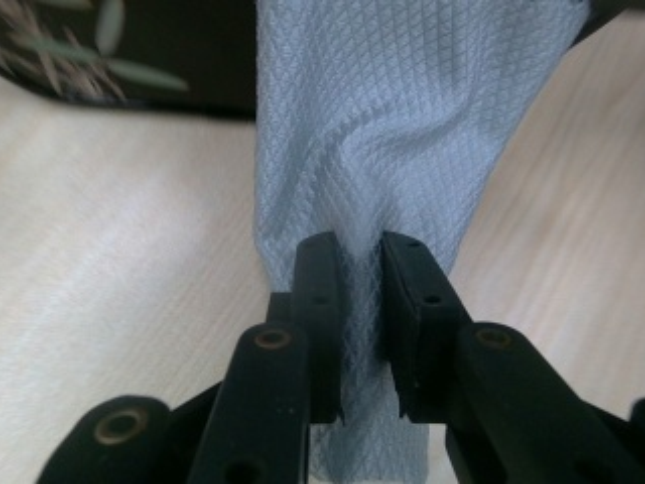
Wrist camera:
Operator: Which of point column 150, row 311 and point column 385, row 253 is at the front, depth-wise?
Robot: Point column 385, row 253.
